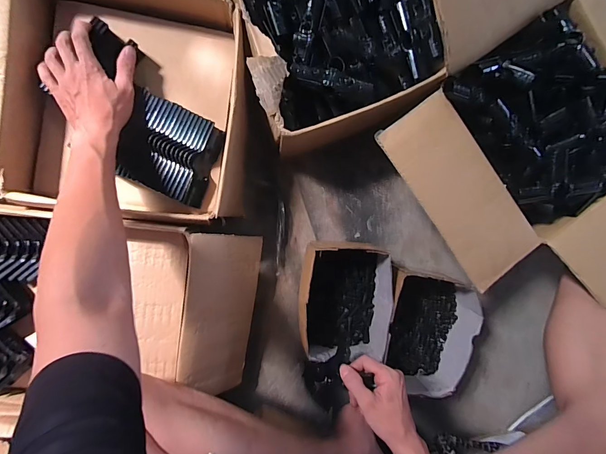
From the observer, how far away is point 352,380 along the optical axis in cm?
47.0

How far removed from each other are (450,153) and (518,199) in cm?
14.9

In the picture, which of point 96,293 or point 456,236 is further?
point 456,236

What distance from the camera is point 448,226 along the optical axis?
0.530 meters

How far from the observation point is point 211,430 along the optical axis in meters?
0.436

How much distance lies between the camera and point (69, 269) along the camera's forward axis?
12.03 inches

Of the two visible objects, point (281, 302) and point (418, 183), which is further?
point (281, 302)

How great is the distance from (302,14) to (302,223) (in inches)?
13.75

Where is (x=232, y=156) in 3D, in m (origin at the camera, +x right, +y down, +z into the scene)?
(-0.107, -0.106, 0.508)

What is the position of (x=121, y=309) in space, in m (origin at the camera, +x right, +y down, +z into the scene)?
(-0.174, 0.079, 0.324)

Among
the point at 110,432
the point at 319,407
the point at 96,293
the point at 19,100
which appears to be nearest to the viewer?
the point at 110,432

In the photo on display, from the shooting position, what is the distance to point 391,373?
1.546 ft

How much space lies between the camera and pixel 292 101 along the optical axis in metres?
0.541

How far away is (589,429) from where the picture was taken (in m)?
0.475

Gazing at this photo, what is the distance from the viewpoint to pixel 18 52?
45.0 centimetres

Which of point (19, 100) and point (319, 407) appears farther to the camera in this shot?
point (319, 407)

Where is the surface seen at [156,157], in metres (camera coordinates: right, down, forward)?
(-0.216, -0.102, 0.496)

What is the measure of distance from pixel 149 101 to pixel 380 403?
534 millimetres

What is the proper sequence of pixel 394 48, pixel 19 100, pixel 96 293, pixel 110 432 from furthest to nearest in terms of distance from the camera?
pixel 394 48 > pixel 19 100 > pixel 96 293 > pixel 110 432

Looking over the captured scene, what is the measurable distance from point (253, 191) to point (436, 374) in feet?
1.586

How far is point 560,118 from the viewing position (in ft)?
1.759

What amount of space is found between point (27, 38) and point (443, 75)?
594 millimetres

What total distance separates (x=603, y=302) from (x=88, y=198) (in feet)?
2.445
